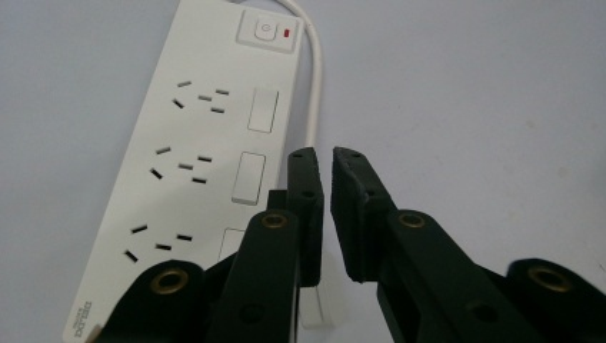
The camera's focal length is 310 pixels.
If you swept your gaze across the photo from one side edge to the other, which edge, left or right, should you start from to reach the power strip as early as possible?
Left

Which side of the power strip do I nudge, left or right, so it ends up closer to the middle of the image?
Left

